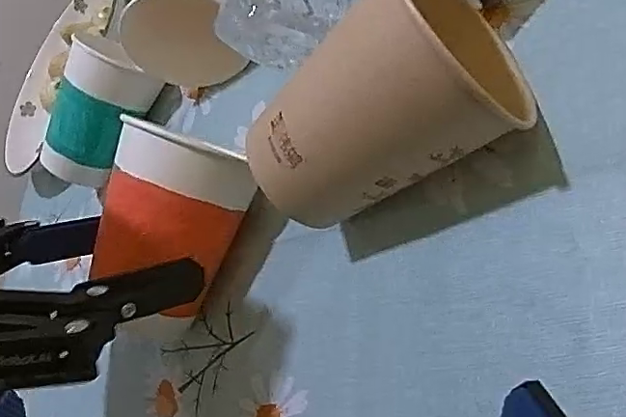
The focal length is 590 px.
Prompt: Suppose we store range-from-camera for the orange-sleeved cup located at column 177, row 194 and the teal-sleeved cup located at column 102, row 85. Which gets the maximum of the two ranges, the orange-sleeved cup located at column 177, row 194 or the teal-sleeved cup located at column 102, row 85?
Response: The teal-sleeved cup.

Prompt: Suppose a caption reads 'the orange-sleeved cup located at column 177, row 194 appears on the right side of the brown paper cup located at column 413, row 81'. Is the caption correct?
Response: No.

Prompt: Suppose a robot labels objects in order along a horizontal pass, and the brown paper cup located at column 413, row 81 gets an earlier label than the orange-sleeved cup located at column 177, row 194. Did it start at the right or left?
Response: Right.

Prompt: If this photo were rotated 180 degrees, which would then sit nearer the top edge, the orange-sleeved cup located at column 177, row 194 or the teal-sleeved cup located at column 102, row 85?
Response: The orange-sleeved cup.

Prompt: First claim: the orange-sleeved cup located at column 177, row 194 is not nearer the camera than the teal-sleeved cup located at column 102, row 85. Second claim: the teal-sleeved cup located at column 102, row 85 is not nearer the camera than the orange-sleeved cup located at column 177, row 194. Which is accurate, the second claim or the first claim?
Response: The second claim.

Prompt: Would cropping away the left half of this picture keep the teal-sleeved cup located at column 102, row 85 in view?
Response: No.

